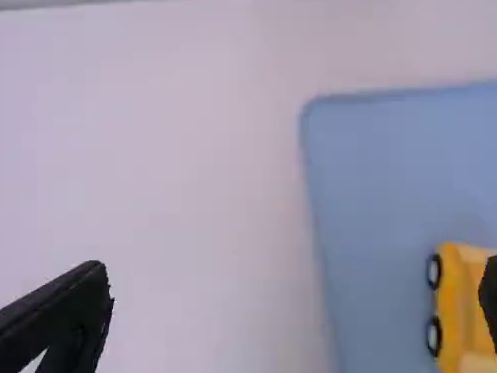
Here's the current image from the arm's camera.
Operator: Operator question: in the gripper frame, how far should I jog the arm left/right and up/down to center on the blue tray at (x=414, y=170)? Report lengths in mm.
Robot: 113 mm right and 119 mm down
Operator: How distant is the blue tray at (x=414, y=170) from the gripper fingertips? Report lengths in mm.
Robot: 301 mm
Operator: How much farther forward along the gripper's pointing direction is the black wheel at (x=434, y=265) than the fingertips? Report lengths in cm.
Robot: 17.4 cm
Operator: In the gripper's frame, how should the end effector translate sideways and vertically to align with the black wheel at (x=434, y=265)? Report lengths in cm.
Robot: 11.4 cm right and 16.3 cm down
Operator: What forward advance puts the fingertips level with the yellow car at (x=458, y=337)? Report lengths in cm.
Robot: 11.5 cm
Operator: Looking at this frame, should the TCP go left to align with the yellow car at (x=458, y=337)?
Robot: no
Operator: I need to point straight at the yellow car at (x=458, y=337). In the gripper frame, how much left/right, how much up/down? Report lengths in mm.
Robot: 115 mm right and 174 mm down
